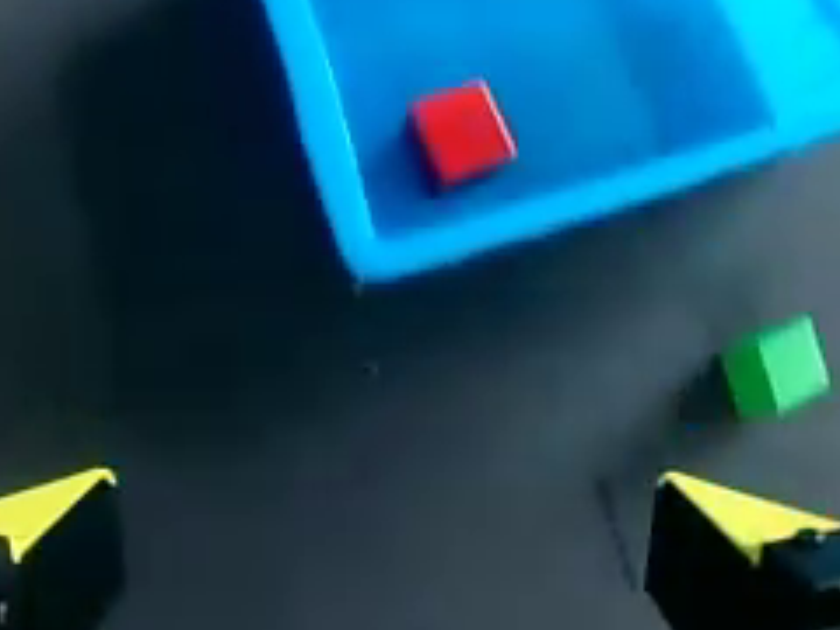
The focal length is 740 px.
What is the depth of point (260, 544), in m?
0.244
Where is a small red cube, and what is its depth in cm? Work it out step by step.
Location: (463, 131)
Edges: (446, 92), (479, 174)
Size in pixels = √((479 − 446)² + (174 − 92)²) = 88 px
Actual size ≈ 3.1 cm
Distance from the camera = focal length × actual size ÷ size in pixels = 740 × 3.1 ÷ 88 = 26.1 cm
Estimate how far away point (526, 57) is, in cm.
29.7
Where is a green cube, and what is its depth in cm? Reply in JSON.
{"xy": [775, 372], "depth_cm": 24.7}
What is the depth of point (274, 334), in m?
0.264
